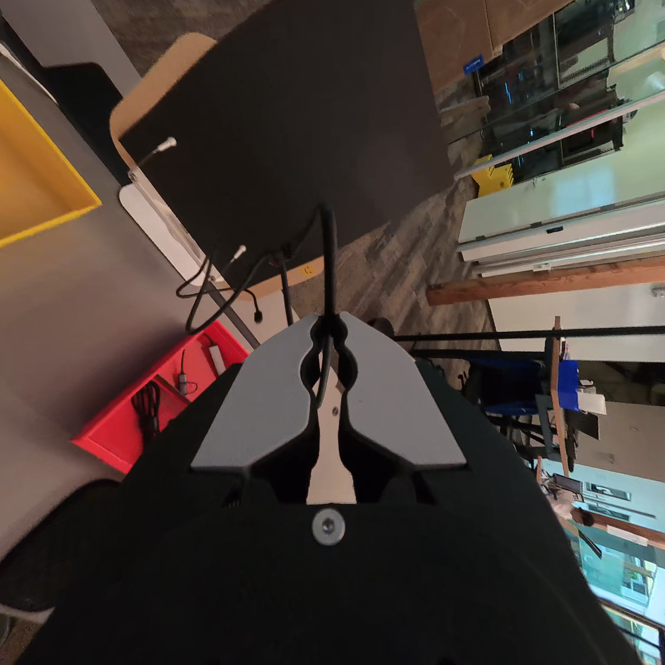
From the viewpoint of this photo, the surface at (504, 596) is 0.042m away.
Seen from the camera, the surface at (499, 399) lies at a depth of 2.830m.
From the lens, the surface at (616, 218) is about 2.974m away.
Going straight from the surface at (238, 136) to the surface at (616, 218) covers 4.187m.
